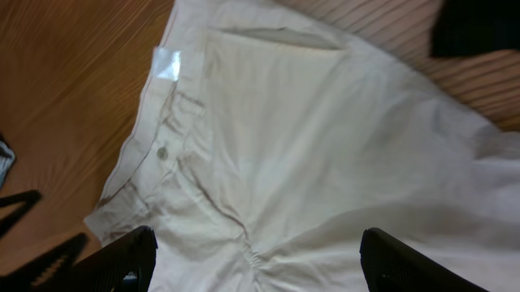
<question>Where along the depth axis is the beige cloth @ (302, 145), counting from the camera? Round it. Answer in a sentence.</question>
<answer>The distance between the lens and the beige cloth is 12 inches.</answer>
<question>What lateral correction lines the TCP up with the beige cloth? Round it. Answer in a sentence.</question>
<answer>The lateral offset of the beige cloth from the gripper fingertips is 2 inches right.</answer>
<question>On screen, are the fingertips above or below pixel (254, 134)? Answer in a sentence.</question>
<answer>In the image, the fingertips are below pixel (254, 134).</answer>
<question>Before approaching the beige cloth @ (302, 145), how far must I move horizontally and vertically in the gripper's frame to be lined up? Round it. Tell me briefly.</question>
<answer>Go 2 inches right and 2 inches down.</answer>
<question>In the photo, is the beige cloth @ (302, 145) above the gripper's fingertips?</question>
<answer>Yes.</answer>
